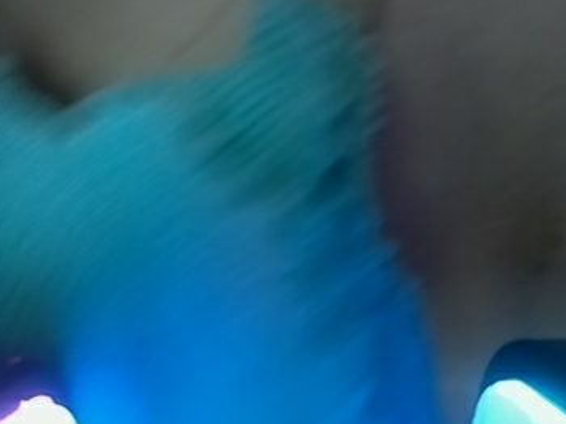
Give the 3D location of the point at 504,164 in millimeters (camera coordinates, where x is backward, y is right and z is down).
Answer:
(-94, 38, -8)

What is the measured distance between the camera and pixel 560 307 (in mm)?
99

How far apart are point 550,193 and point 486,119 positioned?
1.8 cm

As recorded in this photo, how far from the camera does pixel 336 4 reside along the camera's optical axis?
0.292 feet

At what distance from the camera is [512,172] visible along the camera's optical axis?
0.309 ft

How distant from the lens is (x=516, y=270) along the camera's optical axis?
9.8cm

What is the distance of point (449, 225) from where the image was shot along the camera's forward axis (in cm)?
9.6

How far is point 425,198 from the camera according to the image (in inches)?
3.76

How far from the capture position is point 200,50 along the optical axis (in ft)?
0.298

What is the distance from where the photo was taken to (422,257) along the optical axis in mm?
96

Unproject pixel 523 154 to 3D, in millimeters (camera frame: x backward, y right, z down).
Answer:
(-93, 41, -10)

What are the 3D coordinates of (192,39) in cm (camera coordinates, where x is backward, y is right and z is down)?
(-9.1, -1.6, -3.0)

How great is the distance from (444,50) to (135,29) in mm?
53

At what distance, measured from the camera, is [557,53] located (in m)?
0.087

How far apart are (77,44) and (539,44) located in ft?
0.255

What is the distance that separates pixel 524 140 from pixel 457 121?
0.012m

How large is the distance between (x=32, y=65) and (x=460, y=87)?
0.074m
